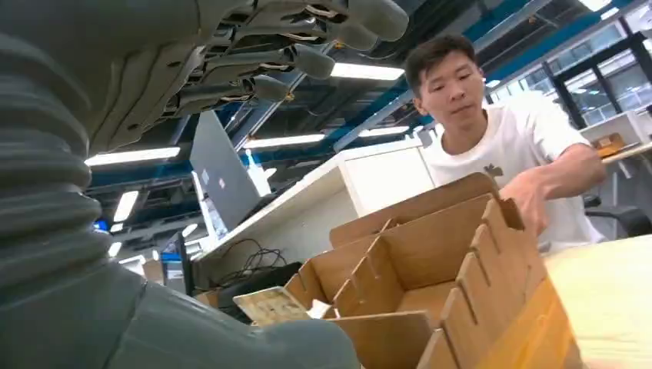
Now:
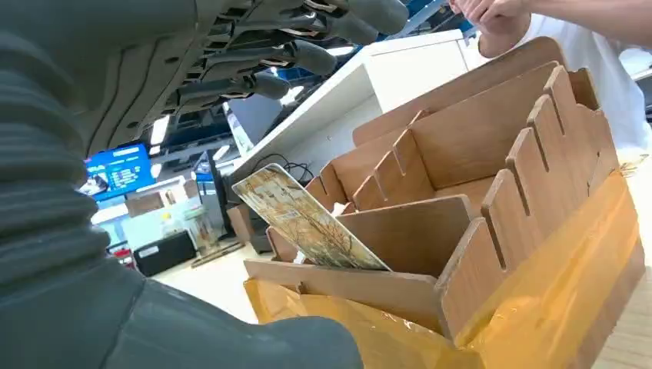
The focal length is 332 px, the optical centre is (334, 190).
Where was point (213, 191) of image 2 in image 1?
[177, 274]
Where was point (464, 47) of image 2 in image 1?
[423, 153]
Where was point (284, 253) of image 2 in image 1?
hidden
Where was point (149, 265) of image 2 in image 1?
hidden
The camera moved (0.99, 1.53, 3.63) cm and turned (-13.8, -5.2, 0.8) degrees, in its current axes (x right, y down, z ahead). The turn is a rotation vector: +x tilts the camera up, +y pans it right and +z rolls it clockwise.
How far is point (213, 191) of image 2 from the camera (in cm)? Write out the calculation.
Match in image 1: (177, 274)
Lens distortion: small
With the camera's turn undone = (177, 274) rotated by (13.8, 5.2, -0.8) degrees = (217, 193)
Parallax in x = 217 - 213 = 4 px, too small to triangulate
Depth ≈ 121.9 cm
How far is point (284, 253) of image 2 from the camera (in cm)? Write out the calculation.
Match in image 1: hidden, so can't triangulate
Depth ≈ 26.8 cm
